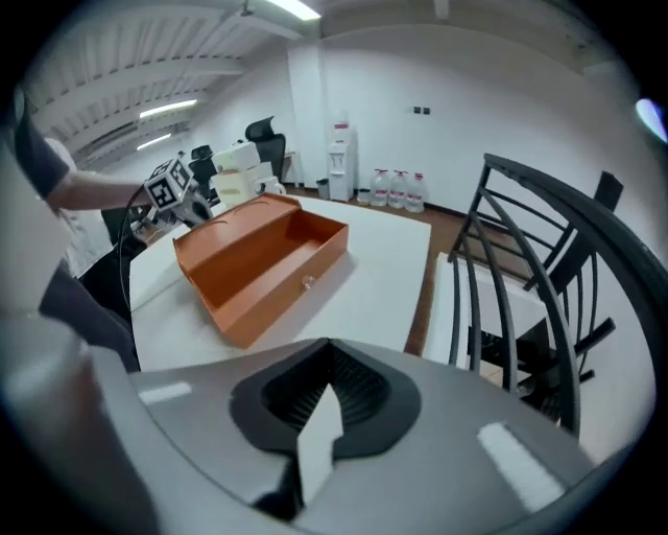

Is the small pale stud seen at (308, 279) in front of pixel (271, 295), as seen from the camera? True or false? False.
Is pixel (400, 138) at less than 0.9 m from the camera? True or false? False.
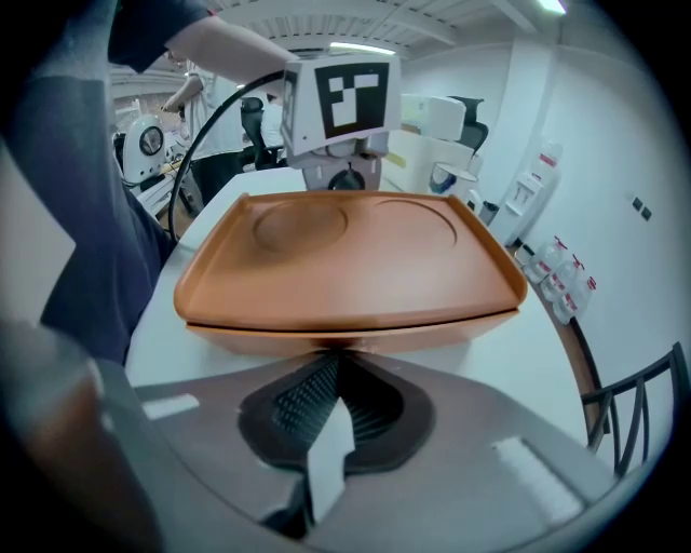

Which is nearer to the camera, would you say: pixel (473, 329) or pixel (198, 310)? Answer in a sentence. Pixel (198, 310) is in front.
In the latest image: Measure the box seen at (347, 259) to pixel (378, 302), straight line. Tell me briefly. Around 0.03 m.
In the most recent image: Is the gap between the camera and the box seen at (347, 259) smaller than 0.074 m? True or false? False.
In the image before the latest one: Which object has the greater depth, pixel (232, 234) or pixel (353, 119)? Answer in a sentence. Pixel (353, 119) is the farther one.
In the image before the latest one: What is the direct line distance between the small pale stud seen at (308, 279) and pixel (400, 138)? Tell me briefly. Looks like 2.33 m.
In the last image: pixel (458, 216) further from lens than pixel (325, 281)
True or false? True.
